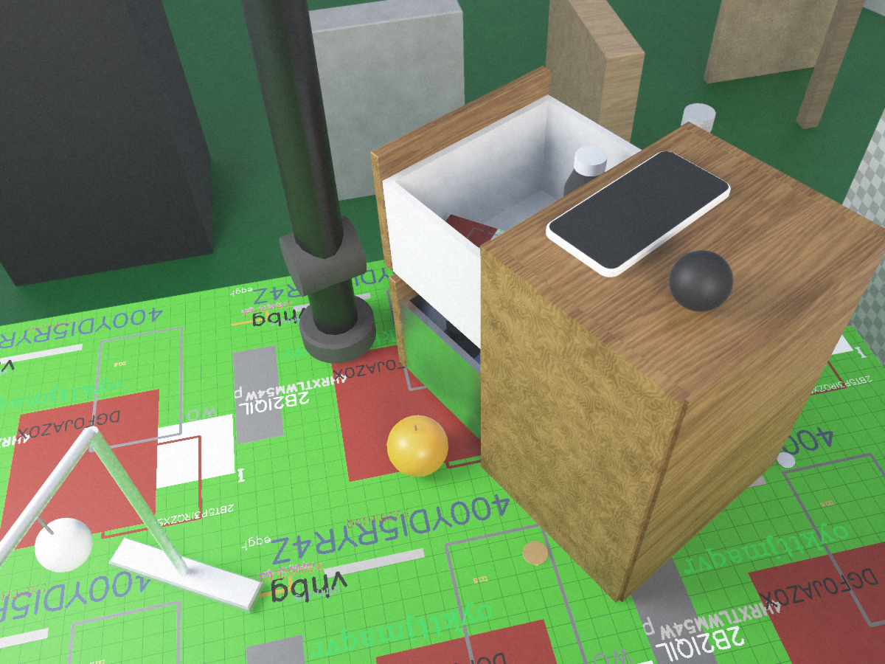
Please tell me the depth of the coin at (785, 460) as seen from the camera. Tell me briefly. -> I'd say 85.8 centimeters.
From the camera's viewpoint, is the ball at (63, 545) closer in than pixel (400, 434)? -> Yep.
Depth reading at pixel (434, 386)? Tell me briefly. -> Maybe 90.8 centimeters.
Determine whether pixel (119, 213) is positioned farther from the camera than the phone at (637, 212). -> Yep.
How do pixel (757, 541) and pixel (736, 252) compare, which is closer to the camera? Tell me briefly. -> Pixel (736, 252), by the look of it.
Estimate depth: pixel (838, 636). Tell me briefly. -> 73.6 centimeters from the camera.
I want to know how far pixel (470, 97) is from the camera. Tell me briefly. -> Pixel (470, 97) sits about 276.0 centimeters away.
